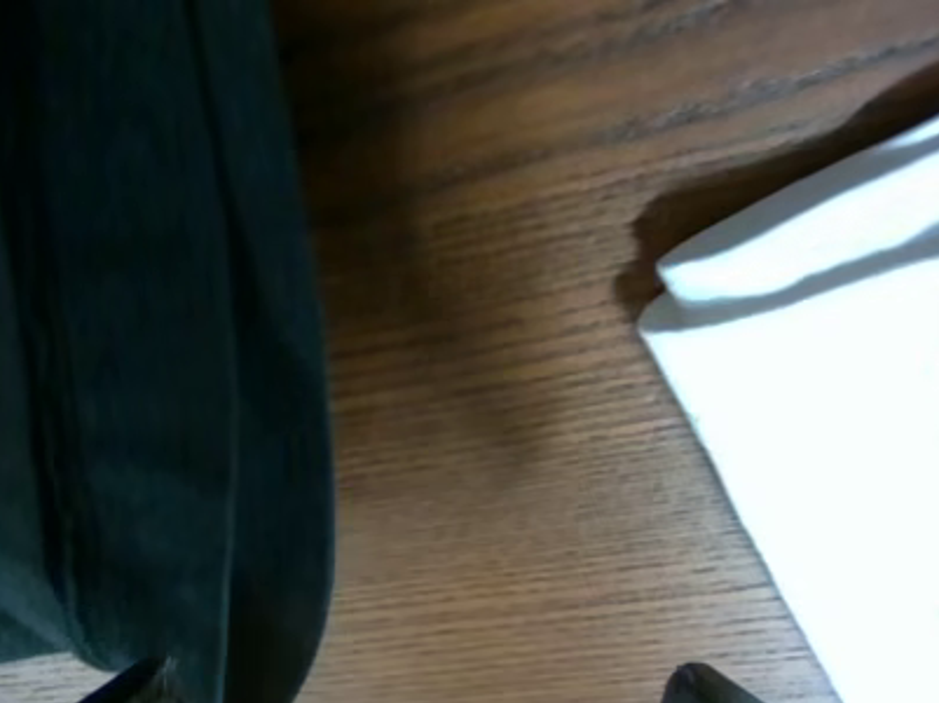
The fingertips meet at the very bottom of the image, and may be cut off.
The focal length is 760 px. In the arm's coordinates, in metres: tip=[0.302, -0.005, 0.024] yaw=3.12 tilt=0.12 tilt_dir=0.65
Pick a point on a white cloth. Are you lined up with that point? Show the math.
White cloth: pixel (909, 329)
Spot straight below the gripper: (442, 530)
Error right in the image ≈ 0.056 m
Error up in the image ≈ 0.042 m
Image right, in the arm's axes = (cos(yaw), sin(yaw)) = (cos(3.12), sin(3.12)) = (-1.000, 0.022)
Image up, in the arm's axes = (-sin(yaw), cos(yaw)) = (-0.022, -1.000)
Move = error right × image right + error up × image up = 0.056 × (-1.000, 0.022) + 0.042 × (-0.022, -1.000) = (-0.057, -0.041) m
Goal = tip + move = (0.302, -0.005) + (-0.057, -0.041) = (0.245, -0.046) m
Length of the move = √((-0.057)² + (-0.041)²) = 0.070 m
Lined up (within 0.02 m)? 0.070 ≥ 0.02, so no
